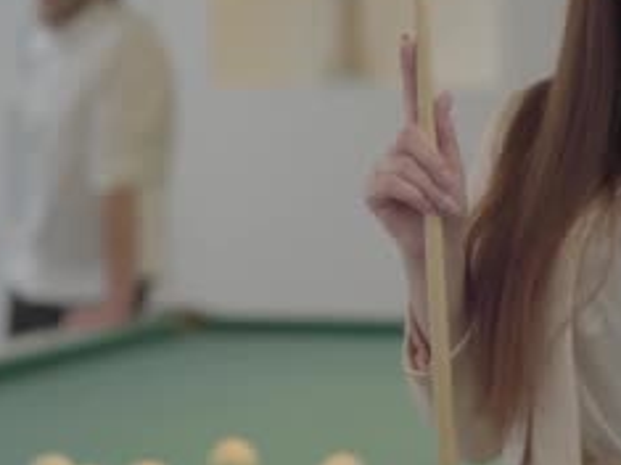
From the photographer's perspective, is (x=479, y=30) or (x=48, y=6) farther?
(x=479, y=30)

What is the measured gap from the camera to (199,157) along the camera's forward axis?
19.6 feet

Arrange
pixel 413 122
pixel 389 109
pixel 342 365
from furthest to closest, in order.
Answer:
pixel 389 109, pixel 342 365, pixel 413 122

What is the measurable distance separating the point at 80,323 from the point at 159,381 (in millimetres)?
806

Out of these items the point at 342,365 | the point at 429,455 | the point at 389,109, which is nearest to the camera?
the point at 429,455

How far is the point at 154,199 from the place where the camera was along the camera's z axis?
428 centimetres

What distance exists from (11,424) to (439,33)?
3245 millimetres

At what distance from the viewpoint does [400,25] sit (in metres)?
5.94

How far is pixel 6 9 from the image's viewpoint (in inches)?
245

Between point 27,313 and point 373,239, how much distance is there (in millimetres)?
1706

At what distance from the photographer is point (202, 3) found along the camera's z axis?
5.92m

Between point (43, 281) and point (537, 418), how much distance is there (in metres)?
2.93

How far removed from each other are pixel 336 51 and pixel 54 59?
187 cm

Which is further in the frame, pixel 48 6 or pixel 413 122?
pixel 48 6

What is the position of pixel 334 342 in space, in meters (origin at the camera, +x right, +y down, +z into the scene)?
(0.05, 0.23, 4.01)

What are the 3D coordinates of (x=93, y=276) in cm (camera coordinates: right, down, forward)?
(-50, 10, 428)

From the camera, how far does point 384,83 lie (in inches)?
231

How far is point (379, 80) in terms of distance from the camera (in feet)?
19.5

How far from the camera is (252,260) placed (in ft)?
19.6

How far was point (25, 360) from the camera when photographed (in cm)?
358

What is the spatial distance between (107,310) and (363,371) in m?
0.82

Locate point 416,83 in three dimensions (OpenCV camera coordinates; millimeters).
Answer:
(82, -115, 1442)

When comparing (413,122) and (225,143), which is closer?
(413,122)
